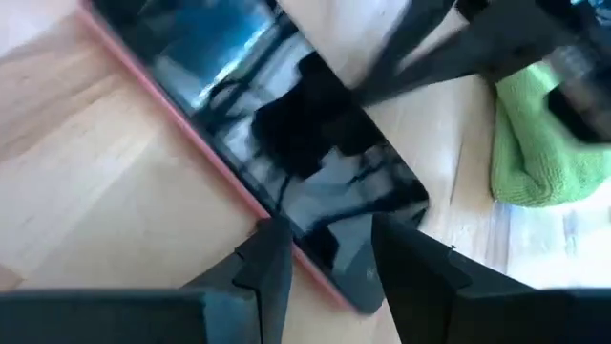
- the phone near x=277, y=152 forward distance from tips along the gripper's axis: 0.014 m
